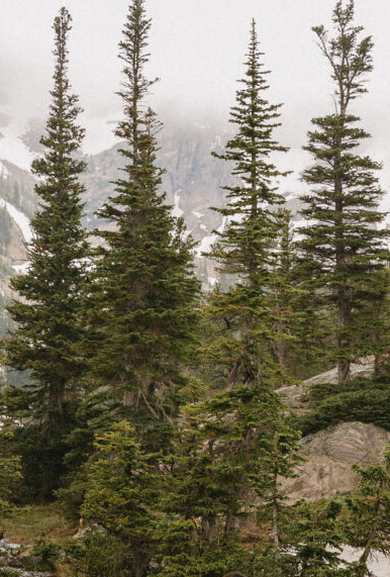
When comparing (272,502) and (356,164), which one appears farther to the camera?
(356,164)

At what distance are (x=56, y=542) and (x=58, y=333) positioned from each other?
50.5 ft

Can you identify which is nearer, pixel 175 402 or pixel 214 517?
pixel 214 517

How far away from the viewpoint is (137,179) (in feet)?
105

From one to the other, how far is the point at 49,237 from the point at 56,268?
76.0 inches

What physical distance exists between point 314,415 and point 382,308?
283 inches

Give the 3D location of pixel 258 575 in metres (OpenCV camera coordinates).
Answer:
(1.36, 6.20, 13.70)

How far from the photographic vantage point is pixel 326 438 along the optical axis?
106ft

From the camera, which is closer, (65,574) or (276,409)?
(276,409)

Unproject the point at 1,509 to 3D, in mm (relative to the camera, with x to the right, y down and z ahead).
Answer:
(-4932, 5620, 16527)

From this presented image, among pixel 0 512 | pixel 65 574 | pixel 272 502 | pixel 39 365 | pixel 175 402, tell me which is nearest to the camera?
pixel 272 502

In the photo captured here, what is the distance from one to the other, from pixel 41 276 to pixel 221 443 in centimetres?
2191

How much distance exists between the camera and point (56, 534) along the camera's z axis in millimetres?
29010

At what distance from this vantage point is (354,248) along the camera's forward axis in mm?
36774

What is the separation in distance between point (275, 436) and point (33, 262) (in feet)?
88.2

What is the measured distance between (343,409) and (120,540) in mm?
16983

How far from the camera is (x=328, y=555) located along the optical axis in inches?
526

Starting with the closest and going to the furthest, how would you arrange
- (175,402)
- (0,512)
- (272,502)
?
(272,502) < (0,512) < (175,402)

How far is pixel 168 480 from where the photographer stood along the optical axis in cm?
1680

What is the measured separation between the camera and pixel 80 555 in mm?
19323

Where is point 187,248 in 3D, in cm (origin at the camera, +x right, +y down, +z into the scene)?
(-35, -191, 3298)

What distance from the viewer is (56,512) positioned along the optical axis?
32314 mm

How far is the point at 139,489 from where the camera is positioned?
17.4 m
